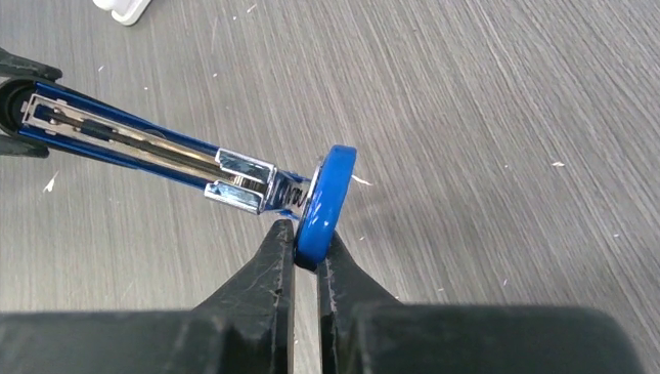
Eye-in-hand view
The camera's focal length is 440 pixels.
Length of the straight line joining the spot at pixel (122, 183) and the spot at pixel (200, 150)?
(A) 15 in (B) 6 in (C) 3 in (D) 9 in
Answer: (D)
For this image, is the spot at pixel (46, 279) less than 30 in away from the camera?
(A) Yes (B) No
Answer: (A)
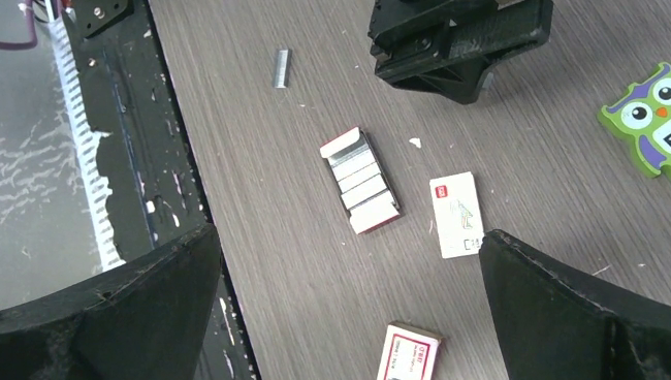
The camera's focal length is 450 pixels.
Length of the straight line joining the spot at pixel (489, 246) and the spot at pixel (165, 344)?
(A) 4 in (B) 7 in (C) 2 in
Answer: (A)
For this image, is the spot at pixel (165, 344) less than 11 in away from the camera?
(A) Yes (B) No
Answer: (A)
